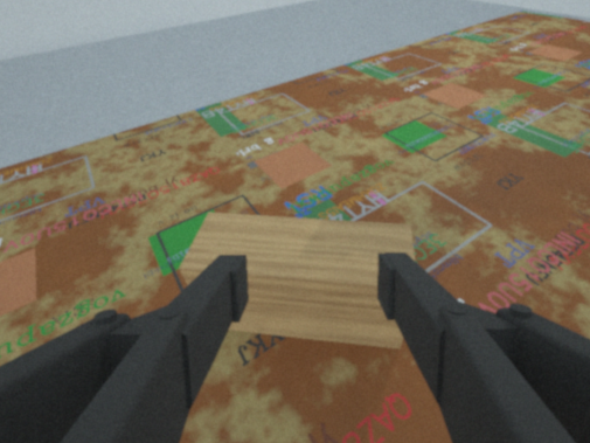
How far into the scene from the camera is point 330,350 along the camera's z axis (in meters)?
0.211

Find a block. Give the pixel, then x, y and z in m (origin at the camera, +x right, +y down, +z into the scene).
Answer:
(306, 274), at (0.007, 0.027, 0.171)

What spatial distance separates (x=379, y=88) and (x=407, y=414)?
447 mm

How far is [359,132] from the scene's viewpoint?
397 mm

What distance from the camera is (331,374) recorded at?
7.88 inches

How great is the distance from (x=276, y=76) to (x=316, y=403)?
2652 millimetres

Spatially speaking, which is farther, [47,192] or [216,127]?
[216,127]

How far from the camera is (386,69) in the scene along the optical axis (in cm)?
53.9

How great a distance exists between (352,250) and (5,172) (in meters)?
0.438

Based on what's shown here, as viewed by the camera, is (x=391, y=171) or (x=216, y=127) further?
(x=216, y=127)

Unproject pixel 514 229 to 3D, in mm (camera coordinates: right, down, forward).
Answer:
(190, 7, 265)

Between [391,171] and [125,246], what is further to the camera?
[391,171]

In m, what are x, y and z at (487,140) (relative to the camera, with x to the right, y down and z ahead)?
(0.230, -0.096, 0.362)

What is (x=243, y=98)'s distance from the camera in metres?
0.494

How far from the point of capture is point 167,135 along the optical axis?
16.91 inches

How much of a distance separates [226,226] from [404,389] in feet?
0.474

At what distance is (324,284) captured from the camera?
169 millimetres

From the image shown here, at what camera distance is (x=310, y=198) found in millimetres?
316
